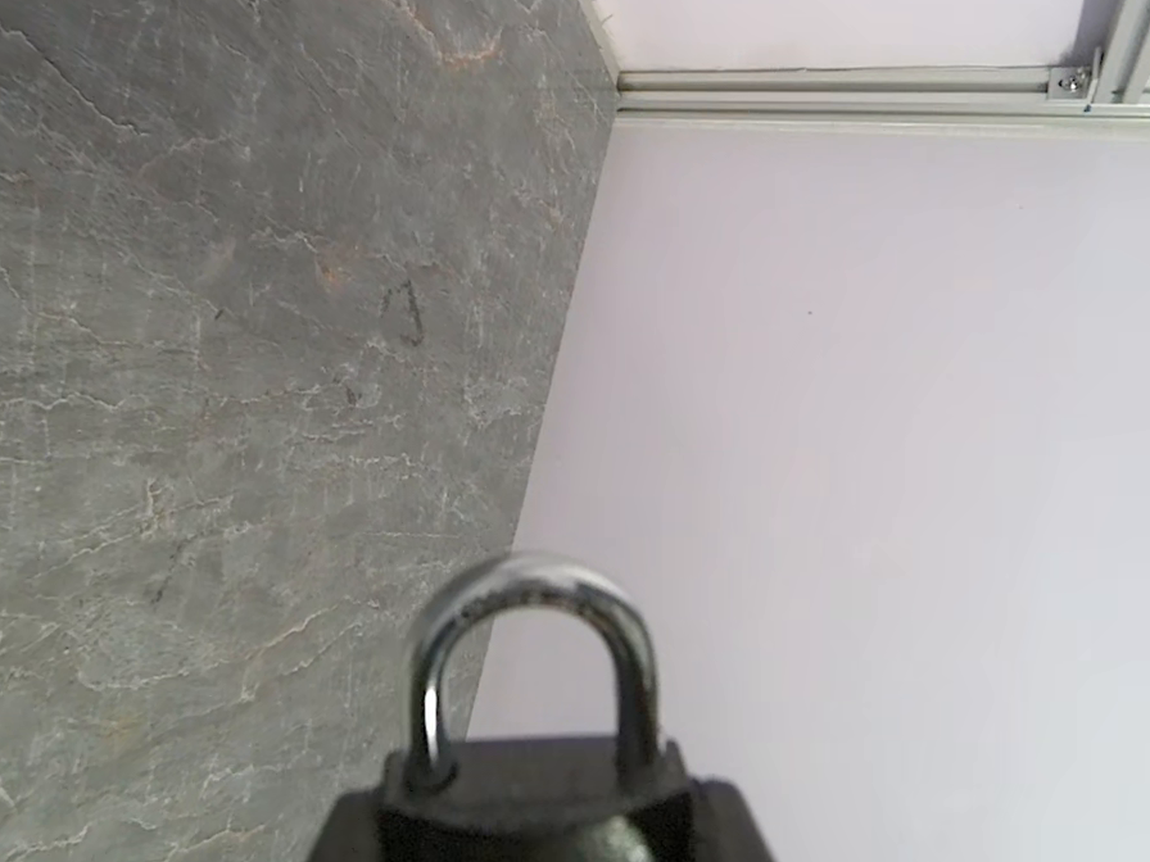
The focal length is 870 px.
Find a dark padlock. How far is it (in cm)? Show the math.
Pixel: (532, 830)
Opposite edges: (382, 798), (690, 809)
Size in pixels = √((690 - 382)² + (809 - 798)²) = 308 px
Physical size ≈ 3.0 cm
Distance = focal length · physical size / size in pixels = 870 · 3.0 / 308 = 8.5 cm
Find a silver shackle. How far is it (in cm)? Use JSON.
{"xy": [523, 579], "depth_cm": 8.4}
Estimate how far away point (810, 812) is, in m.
0.617
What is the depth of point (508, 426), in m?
0.659
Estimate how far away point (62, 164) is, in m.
0.306
